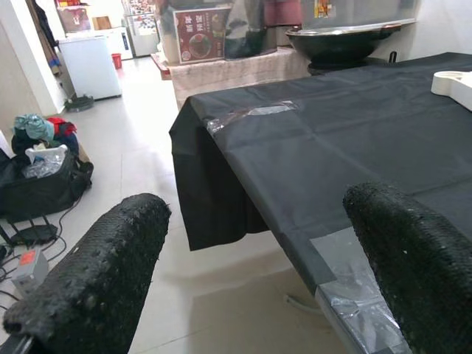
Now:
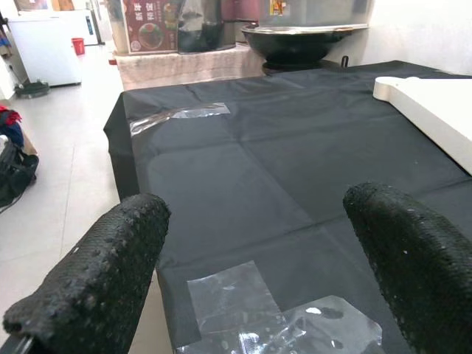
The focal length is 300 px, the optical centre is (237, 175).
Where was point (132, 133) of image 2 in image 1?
[213, 130]
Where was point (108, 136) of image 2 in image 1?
[172, 138]
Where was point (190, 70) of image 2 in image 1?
[236, 75]
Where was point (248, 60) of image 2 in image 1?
[291, 63]
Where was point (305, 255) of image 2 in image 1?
hidden
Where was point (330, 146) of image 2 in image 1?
[404, 133]
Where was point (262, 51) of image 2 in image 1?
[307, 52]
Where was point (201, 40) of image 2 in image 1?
[246, 46]
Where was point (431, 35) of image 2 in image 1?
out of view
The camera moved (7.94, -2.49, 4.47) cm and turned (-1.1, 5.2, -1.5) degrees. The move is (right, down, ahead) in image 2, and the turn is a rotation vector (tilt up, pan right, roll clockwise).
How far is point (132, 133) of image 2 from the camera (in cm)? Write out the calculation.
Match in image 1: (213, 130)
Lens distortion: small
With the camera's turn undone = (213, 130) rotated by (1.1, -5.2, 1.5) degrees = (186, 123)
Parallax in x = 186 - 132 = 54 px
Pixels from centre = 186 - 237 = -51 px
Depth = (focal length * move right - pixels from centre * move ahead) / parallax = (300 * 7.94 - (-51) * 4.47) / 54 = (2382 - (-227.97)) / 54 = 2609.97 / 54 = 48.3 cm
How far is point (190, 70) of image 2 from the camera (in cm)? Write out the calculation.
Match in image 1: (236, 75)
Lens distortion: small
With the camera's turn undone = (236, 75) rotated by (1.1, -5.2, 1.5) degrees = (211, 68)
Parallax in x = 211 - 190 = 21 px
Pixels from centre = 211 - 237 = -26 px
Depth = (focal length * move right - pixels from centre * move ahead) / parallax = (300 * 7.94 - (-26) * 4.47) / 21 = (2382 - (-116.22)) / 21 = 2498.22 / 21 = 119.0 cm
